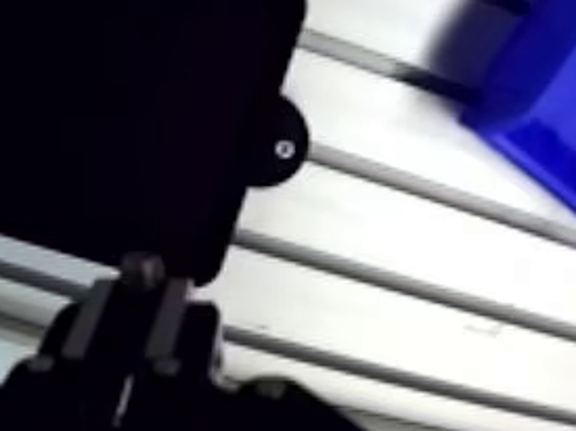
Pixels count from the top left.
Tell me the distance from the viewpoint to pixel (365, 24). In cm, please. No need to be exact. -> approximately 36 cm
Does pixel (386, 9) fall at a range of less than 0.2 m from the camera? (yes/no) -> no
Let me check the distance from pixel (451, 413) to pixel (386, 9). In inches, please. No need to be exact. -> approximately 9 in
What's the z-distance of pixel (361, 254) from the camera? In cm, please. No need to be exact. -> approximately 39 cm
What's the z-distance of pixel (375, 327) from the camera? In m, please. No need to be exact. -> approximately 0.41 m
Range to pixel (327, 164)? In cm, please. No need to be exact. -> approximately 39 cm
